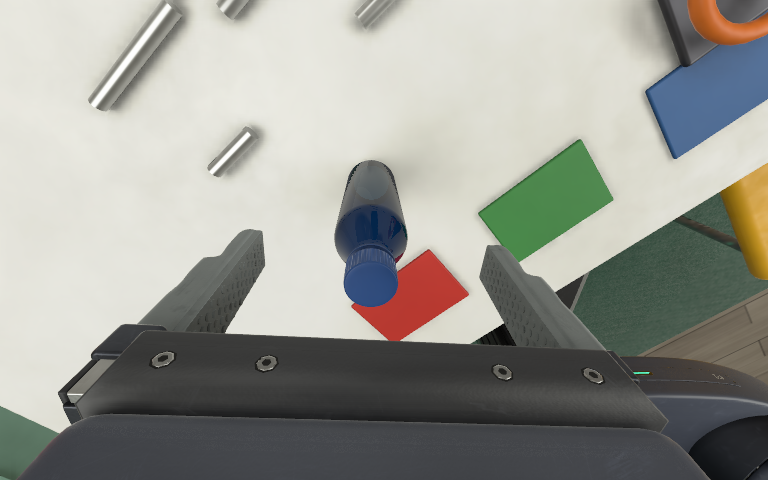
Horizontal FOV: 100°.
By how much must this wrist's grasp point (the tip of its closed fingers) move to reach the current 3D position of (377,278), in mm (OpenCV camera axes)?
(1, 13, 9)

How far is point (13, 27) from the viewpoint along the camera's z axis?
0.283 meters

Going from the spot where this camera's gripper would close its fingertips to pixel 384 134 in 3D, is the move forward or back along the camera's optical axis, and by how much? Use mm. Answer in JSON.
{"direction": "forward", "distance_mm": 170}

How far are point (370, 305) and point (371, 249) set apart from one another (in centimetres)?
3.1

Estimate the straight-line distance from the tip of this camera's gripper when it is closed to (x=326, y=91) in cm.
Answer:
22.1

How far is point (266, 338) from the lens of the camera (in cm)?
7.3

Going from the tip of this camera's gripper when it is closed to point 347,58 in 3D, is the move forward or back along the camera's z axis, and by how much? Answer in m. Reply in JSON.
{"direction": "forward", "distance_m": 0.139}

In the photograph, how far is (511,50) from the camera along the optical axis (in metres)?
0.304

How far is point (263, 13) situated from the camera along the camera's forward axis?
0.285m

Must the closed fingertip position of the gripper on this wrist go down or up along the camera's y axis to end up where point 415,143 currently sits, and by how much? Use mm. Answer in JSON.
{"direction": "up", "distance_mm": 109}

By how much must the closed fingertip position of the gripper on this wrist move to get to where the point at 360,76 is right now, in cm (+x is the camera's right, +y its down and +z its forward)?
(-1.8, -16.5, 14.6)

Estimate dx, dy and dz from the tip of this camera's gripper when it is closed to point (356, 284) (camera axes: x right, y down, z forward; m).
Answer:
(-0.011, 0.017, 0.010)

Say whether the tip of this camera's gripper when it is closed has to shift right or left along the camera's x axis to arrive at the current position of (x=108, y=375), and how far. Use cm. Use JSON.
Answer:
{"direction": "left", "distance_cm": 4.8}

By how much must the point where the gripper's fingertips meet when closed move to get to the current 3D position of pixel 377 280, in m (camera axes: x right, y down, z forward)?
(0.001, 0.014, 0.010)

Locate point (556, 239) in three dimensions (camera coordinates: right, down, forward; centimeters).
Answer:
(21.2, -0.1, 39.5)

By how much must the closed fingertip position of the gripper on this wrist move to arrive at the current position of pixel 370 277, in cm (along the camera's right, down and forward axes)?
(-0.3, 1.3, 0.9)

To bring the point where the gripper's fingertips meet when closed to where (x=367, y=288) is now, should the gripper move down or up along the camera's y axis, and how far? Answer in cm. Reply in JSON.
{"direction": "down", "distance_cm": 1.9}

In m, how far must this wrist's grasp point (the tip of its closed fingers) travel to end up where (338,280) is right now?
0.256

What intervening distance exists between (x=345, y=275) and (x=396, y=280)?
28mm

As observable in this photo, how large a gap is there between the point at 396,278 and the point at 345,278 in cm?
2.7
